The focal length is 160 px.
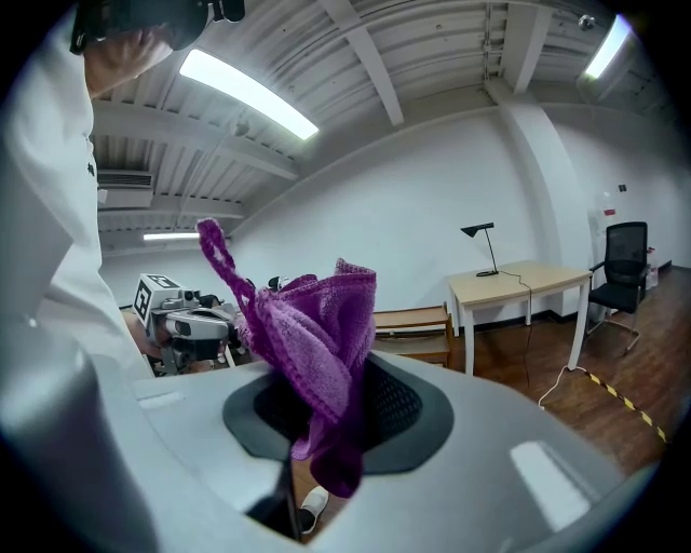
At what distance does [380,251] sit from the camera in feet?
6.59

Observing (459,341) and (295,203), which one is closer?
(459,341)

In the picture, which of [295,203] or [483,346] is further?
[295,203]

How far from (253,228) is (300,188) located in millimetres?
1681

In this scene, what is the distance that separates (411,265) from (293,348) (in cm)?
194.7

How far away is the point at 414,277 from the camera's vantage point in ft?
6.03

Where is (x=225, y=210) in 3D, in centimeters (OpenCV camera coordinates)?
(-259.0, -136.0, 292.9)

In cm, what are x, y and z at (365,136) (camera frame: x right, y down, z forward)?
(27.0, -181.1, 178.6)

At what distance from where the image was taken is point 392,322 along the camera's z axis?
3.285 ft

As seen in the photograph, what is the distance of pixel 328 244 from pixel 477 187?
6.651 feet

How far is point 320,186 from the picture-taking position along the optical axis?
2.35 metres

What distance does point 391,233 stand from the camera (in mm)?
1912

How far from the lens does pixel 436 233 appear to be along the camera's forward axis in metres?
1.65

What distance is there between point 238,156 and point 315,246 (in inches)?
64.41

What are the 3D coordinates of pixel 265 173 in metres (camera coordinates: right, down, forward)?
(-1.442, -1.797, 2.500)

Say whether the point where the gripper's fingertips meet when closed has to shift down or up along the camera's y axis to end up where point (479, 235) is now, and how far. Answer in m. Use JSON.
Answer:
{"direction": "up", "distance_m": 0.442}

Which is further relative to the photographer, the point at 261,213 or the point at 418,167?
the point at 261,213

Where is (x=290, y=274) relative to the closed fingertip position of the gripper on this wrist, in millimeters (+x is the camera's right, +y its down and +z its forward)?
(-993, -18, 2816)

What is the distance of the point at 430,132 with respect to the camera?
1.48 m

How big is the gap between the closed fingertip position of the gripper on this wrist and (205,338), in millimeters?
186

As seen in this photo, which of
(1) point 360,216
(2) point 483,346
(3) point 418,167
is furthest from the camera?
(1) point 360,216

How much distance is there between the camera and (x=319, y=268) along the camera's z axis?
2.54 metres

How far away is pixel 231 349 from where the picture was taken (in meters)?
2.72

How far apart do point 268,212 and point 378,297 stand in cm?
272.8

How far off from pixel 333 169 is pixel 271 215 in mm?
1581

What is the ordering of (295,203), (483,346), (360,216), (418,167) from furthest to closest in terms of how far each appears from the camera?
(295,203)
(360,216)
(418,167)
(483,346)

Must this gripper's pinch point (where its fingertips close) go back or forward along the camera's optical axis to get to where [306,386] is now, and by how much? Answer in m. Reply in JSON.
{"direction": "back", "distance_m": 0.042}
